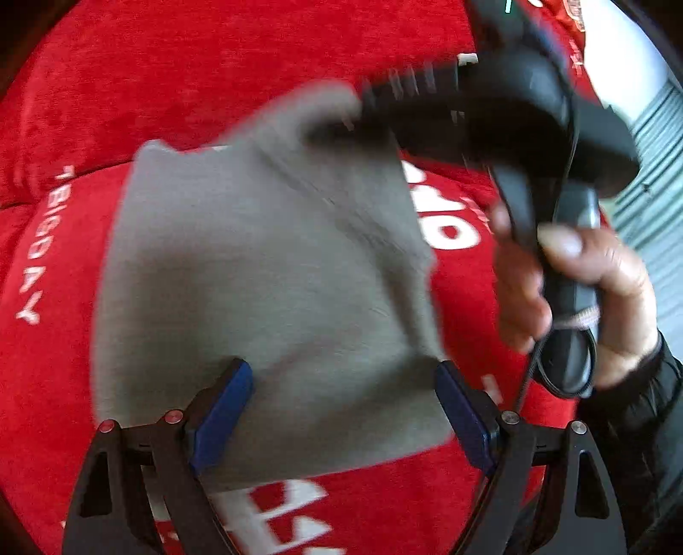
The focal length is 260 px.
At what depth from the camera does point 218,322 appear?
12.5 centimetres

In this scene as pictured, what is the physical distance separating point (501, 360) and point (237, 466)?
22.9 centimetres

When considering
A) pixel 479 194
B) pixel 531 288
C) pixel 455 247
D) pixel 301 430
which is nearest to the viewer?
pixel 531 288

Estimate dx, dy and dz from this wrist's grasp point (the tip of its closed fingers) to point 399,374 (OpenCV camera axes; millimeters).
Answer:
(30, 7, 0)

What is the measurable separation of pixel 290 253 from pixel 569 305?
14.5cm

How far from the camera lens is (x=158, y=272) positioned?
0.13 metres

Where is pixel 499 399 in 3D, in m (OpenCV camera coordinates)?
(0.134, 0.090, 0.183)

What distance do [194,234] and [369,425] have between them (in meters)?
0.15

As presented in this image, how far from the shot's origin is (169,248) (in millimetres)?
136

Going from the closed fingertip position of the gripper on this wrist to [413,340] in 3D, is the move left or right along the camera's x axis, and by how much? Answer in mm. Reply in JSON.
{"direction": "right", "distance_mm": 40}

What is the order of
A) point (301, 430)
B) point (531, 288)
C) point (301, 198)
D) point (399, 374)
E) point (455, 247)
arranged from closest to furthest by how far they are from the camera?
point (531, 288) → point (301, 430) → point (399, 374) → point (301, 198) → point (455, 247)

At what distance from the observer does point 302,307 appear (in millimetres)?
139

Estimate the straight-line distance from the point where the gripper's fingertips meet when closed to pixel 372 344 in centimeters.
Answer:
1.9

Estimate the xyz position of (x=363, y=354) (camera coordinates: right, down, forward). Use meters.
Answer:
(0.011, 0.031, 0.132)

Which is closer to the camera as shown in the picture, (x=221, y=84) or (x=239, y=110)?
(x=221, y=84)

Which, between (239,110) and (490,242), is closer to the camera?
(239,110)

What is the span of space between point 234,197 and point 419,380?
16.3cm

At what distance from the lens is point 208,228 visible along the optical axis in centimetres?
14.8

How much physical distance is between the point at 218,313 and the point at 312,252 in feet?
0.21

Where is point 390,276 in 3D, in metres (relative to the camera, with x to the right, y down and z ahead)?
(0.028, -0.010, 0.152)

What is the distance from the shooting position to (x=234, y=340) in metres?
0.12

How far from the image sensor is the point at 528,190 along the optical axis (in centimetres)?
7.6

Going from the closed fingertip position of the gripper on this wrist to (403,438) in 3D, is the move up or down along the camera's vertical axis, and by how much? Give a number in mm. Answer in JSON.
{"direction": "down", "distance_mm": 37}

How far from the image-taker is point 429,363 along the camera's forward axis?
0.451 feet

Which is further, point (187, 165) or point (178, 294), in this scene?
point (187, 165)

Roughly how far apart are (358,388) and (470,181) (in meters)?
0.46

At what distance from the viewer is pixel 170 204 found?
0.489 ft
